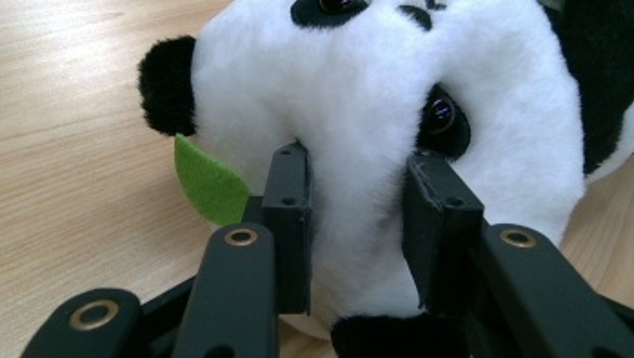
Q1. What's the range from the camera to the spot at pixel x=564, y=42? I need it in inches. Return JSON.
A1. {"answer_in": 4.4}

Q2. What's the z-distance of the spot at pixel x=487, y=168 from the camera? I need it in inches. Return JSON.
A2. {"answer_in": 3.8}

Q3. Identify the one closer to the camera: the spot at pixel x=146, y=295 or the spot at pixel x=489, y=355. Return JSON.
A3. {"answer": "spot at pixel x=489, y=355"}

Q4. Compute the depth difference, the spot at pixel x=104, y=255 minus the spot at pixel x=402, y=198. I need it in inches. Return JSON.
A4. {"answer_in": 1.7}

Q5. Give me the range from the camera to the spot at pixel x=29, y=288. I need it in inches. Return JSON.
A5. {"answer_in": 5.1}

Q6. Compute the norm of the vector from the spot at pixel x=29, y=288 to the spot at pixel x=564, y=42. I need it in inches. Return JSON.
A6. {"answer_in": 7.2}

